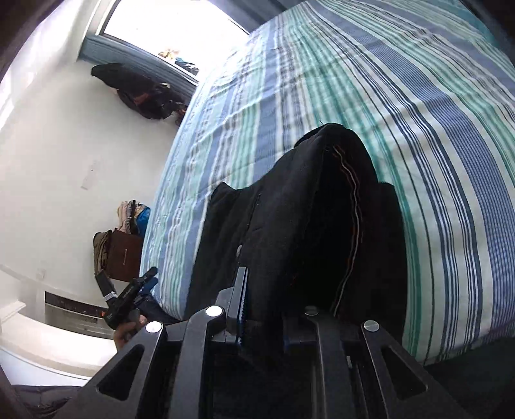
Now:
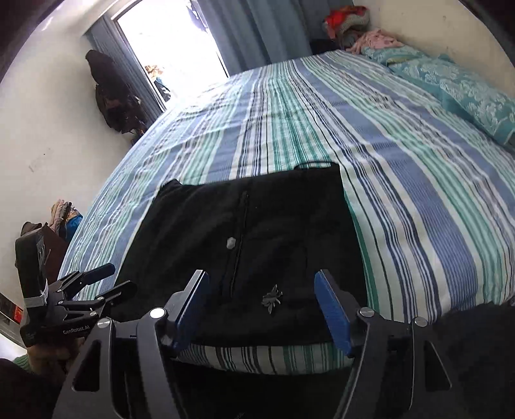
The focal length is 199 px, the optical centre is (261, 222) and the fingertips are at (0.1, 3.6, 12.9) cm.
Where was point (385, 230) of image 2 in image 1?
[441, 235]
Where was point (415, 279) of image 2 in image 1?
[462, 300]
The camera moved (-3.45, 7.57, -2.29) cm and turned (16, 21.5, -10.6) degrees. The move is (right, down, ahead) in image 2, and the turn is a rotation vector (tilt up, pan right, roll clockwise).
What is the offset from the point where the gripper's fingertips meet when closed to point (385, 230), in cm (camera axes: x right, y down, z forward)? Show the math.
Same point in image 1: (441, 235)
Lens distortion: too large to triangulate
Estimated depth ≈ 20.0 cm
Right of the camera ≈ 14.5 cm
Down from the camera ≈ 1.0 cm
From the fingertips = (right, down, depth) - fingertips = (14.5, 1.0, 20.0) - (0.1, 3.6, 12.9) = (14.4, -2.6, 7.1) cm
Would closing now pinch that exact spot? no
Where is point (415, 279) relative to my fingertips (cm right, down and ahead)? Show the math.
Same point in image 1: (462, 300)
Lens distortion: too large to triangulate
Estimated depth ≈ 15.2 cm
Right of the camera ≈ 15.9 cm
Down from the camera ≈ 5.9 cm
From the fingertips = (right, down, depth) - fingertips = (15.9, 5.9, 15.2) - (0.1, 3.6, 12.9) = (15.8, 2.3, 2.3) cm
Would closing now pinch that exact spot? no
